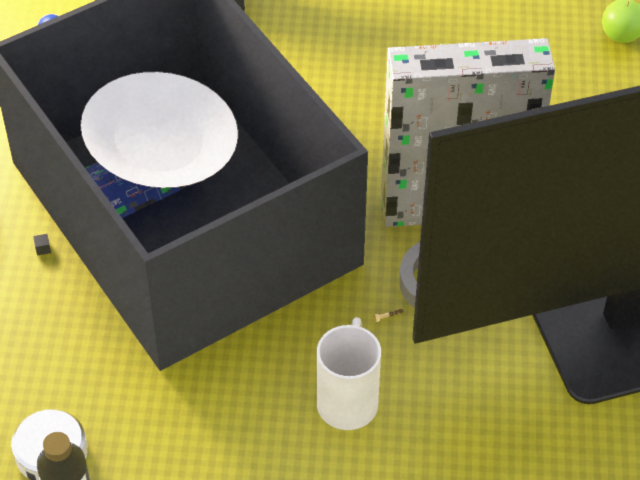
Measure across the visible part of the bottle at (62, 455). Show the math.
Actual span ~ 5.0 cm
Endpoints: (38, 455), (84, 455)
Span in pixels = 84 - 38 = 46 px
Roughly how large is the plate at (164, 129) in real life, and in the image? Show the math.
Actual span ~ 19.3 cm
Endpoints: (82, 129), (236, 129)
Span in pixels = 236 - 82 = 154 px
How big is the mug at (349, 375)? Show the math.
Actual span ~ 12.9 cm
Endpoints: (349, 325), (349, 429)
Span in pixels = 429 - 325 = 104 px
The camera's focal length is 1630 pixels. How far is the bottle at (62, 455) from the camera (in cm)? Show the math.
Depth = focal length * actual span / span in pixels = 1630 * 5.0 / 46 = 177.2 cm
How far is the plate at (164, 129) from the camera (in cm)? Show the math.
Depth = focal length * actual span / span in pixels = 1630 * 19.3 / 154 = 204.3 cm
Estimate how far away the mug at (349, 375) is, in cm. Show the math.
Depth = focal length * actual span / span in pixels = 1630 * 12.9 / 104 = 202.2 cm
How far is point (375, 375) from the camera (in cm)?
187.7
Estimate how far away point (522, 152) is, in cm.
167.3
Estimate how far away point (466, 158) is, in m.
1.65
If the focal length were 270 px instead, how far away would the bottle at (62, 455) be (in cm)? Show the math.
Depth = focal length * actual span / span in pixels = 270 * 5.0 / 46 = 29.3 cm
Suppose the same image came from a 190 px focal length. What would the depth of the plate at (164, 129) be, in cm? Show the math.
Depth = focal length * actual span / span in pixels = 190 * 19.3 / 154 = 23.8 cm
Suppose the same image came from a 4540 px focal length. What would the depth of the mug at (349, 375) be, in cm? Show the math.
Depth = focal length * actual span / span in pixels = 4540 * 12.9 / 104 = 563.1 cm
